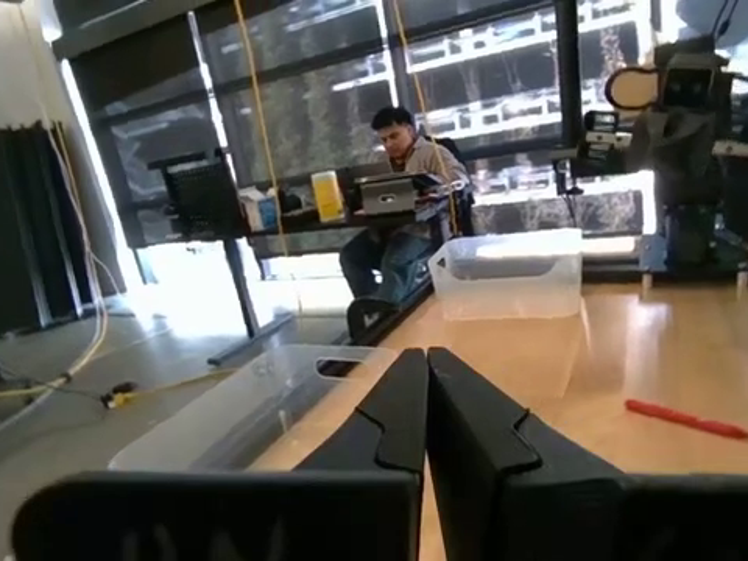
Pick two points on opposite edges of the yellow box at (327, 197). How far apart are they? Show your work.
True span ≈ 24.2 cm
Edges: (321, 171), (334, 221)
Apparent span = √((334 - 321)² + (221 - 171)²) = 52 px
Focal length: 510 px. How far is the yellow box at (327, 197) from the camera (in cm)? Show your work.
Depth = focal length · true span / apparent span = 510 · 24.2 / 52 = 237.3 cm
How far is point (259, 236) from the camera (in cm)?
248.0
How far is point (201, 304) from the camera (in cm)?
412.4
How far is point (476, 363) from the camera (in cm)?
55.5
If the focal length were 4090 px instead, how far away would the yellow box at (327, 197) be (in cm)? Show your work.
Depth = focal length · true span / apparent span = 4090 · 24.2 / 52 = 1903.4 cm
